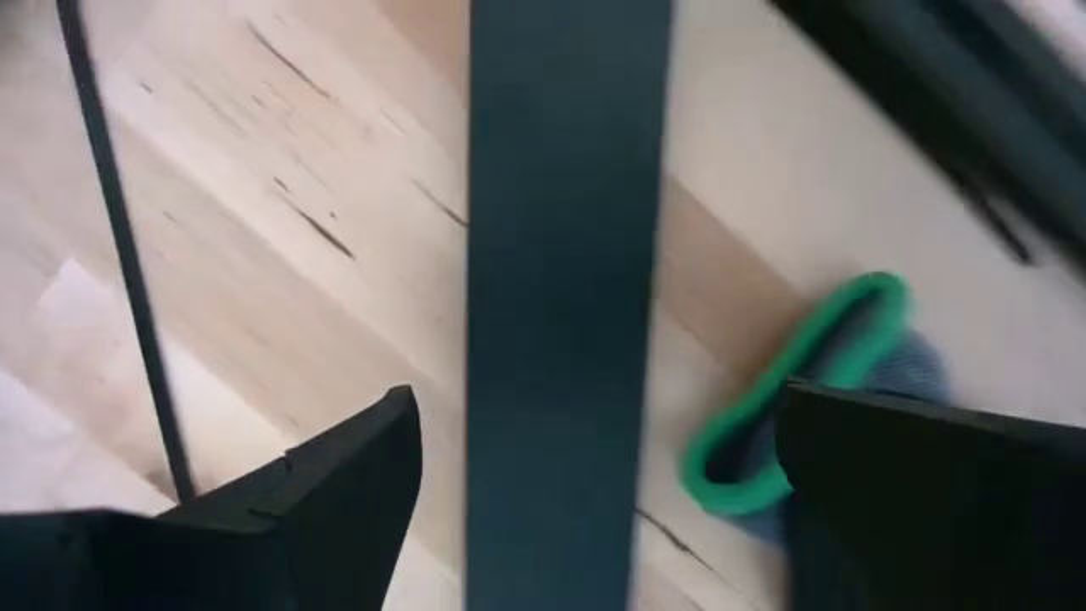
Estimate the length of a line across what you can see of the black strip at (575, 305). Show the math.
True span ≈ 5.0 cm
Endpoints: (468, 304), (648, 306)
Span in the image = √((648 − 468)² + (306 − 304)²) = 180 px
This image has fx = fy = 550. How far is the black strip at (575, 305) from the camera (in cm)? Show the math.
Depth = focal length × true span / span in the image = 550 × 5.0 / 180 = 15.3 cm
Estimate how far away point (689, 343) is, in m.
0.153
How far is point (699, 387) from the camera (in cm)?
15.4
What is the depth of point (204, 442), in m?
0.167
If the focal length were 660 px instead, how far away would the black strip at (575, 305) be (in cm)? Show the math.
Depth = focal length × true span / span in the image = 660 × 5.0 / 180 = 18.3 cm
